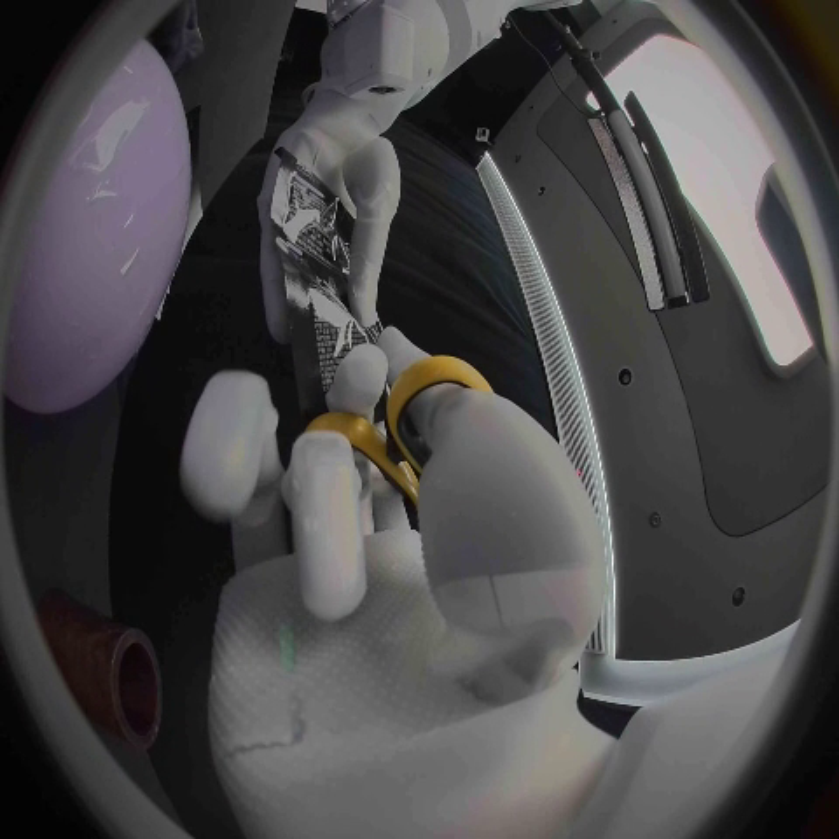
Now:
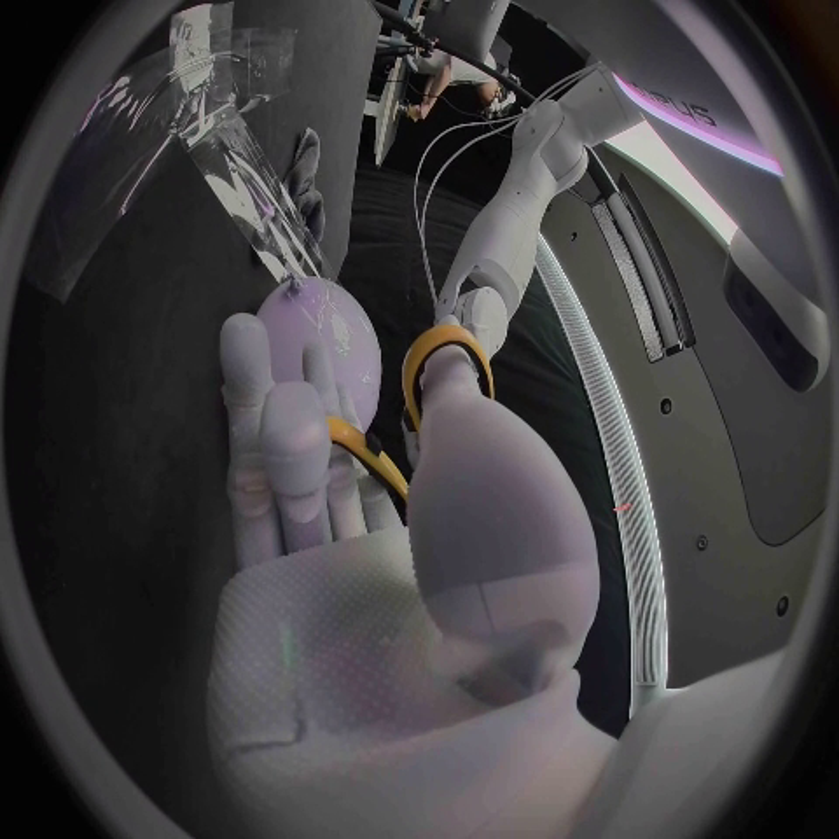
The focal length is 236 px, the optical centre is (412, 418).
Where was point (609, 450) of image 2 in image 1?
[560, 411]
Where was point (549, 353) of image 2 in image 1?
[504, 304]
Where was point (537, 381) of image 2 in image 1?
[490, 331]
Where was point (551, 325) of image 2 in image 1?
[507, 277]
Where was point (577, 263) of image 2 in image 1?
[542, 218]
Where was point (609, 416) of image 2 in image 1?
[563, 380]
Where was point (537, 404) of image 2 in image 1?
[489, 355]
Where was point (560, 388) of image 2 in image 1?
[513, 343]
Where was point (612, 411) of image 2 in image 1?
[568, 375]
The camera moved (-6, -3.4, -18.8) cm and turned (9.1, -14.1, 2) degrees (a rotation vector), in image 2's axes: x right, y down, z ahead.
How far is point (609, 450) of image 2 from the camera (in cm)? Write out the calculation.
Same point in image 1: (560, 411)
Lens distortion: too large to triangulate
Depth by eye: about 118.9 cm
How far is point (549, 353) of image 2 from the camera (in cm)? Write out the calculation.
Same point in image 1: (504, 304)
Lens distortion: too large to triangulate
Depth by eye: about 142.1 cm
